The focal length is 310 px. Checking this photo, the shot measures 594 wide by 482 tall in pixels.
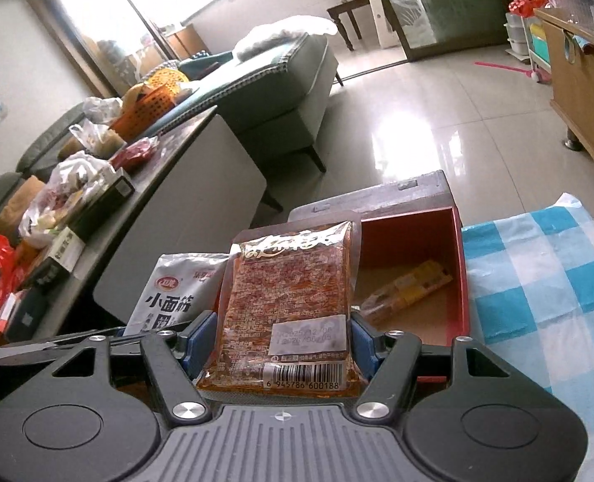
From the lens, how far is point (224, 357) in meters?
0.12

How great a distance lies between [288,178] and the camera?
1135 mm

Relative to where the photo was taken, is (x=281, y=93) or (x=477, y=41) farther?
(x=477, y=41)

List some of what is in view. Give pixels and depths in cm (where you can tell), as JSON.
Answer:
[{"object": "red box", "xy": [456, 282]}, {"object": "yellow-orange wrapped snack", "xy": [404, 294], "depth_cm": 30.9}, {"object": "blue-and-white checked cloth", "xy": [542, 282], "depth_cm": 23.9}, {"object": "green sofa", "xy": [279, 90], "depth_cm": 81.7}]

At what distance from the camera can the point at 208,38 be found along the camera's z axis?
270.2 cm

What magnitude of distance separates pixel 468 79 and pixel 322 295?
139.3 cm

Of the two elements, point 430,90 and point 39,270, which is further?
point 430,90

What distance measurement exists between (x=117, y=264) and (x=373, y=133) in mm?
974

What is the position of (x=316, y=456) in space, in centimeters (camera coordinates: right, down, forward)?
(0.4, 3.7, 4.4)

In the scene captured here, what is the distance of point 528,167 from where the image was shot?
0.64 meters

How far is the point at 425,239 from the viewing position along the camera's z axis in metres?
0.31

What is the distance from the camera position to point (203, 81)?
1.29 m

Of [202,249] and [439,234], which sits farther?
[202,249]

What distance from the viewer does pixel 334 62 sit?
4.734ft

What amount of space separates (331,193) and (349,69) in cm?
130.3

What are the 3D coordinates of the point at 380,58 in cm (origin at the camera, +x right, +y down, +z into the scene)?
(54.5, -116.1, 169.2)

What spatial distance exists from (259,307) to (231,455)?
0.298 ft

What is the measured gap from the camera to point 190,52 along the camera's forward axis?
101.21 inches
